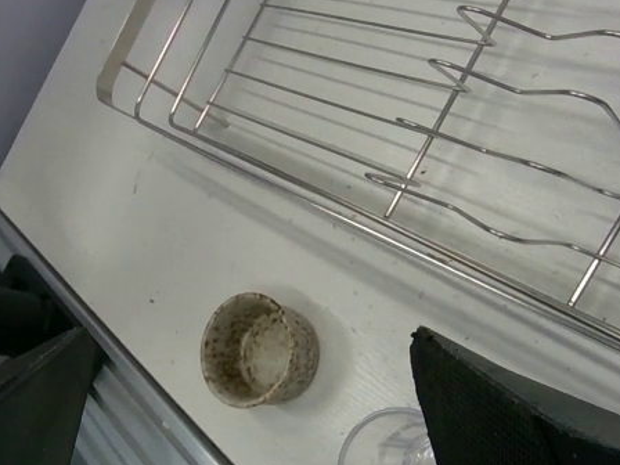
Are my fingertips within 0.11 m of the speckled cup @ x=259, y=345? Return a boolean. -> False
What's the z-distance of the dish rack @ x=450, y=83 from the camera? -> Roughly 0.345 m.
The dish rack @ x=450, y=83 left of the gripper? Return a boolean. -> False
